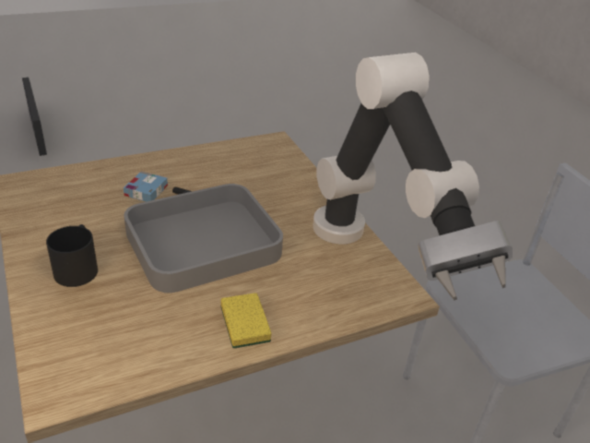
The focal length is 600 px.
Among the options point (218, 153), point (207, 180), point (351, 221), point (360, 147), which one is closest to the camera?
point (360, 147)

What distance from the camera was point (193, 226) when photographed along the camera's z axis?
1.412m

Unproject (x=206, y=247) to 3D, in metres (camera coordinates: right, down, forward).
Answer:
(-0.199, 0.059, 1.353)

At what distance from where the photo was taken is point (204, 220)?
1.435 meters

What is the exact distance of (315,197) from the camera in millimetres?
1550

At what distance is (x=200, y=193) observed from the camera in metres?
1.446

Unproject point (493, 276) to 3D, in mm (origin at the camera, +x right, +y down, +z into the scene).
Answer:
(661, 183, 2009)

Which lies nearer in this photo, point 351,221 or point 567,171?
point 351,221

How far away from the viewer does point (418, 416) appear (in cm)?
209.1

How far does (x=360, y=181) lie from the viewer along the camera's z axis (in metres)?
1.326

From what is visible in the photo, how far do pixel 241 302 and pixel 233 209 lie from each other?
1.128 ft

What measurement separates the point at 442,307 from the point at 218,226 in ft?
2.726

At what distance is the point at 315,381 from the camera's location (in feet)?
7.151

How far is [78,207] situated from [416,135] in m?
0.825

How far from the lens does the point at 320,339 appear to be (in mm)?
1162

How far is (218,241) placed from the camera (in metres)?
1.375

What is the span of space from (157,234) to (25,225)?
300mm

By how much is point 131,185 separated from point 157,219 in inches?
5.12

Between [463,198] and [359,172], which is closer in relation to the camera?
[463,198]

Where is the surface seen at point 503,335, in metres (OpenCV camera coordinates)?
(0.620, 0.338, 1.794)

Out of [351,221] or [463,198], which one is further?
[351,221]

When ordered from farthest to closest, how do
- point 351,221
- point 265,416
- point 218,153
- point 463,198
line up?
point 265,416 → point 218,153 → point 351,221 → point 463,198

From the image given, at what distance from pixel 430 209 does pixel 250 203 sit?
1.633 feet
